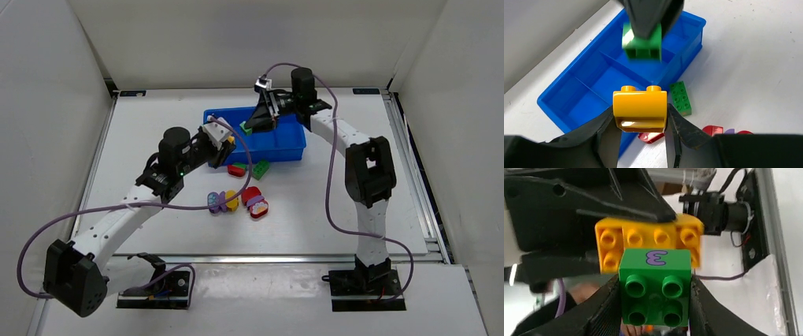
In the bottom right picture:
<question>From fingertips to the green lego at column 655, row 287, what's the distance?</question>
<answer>1.7 centimetres</answer>
